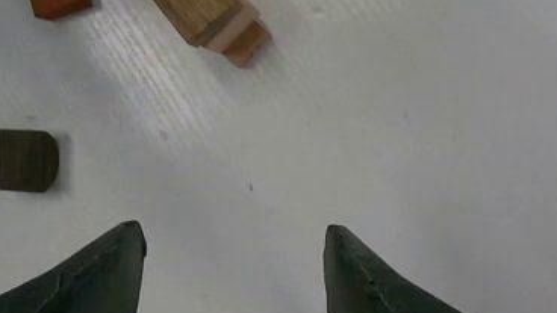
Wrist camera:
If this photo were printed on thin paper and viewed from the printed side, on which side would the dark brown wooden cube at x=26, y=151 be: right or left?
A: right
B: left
B
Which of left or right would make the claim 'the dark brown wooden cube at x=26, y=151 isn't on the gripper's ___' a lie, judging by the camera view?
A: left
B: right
A
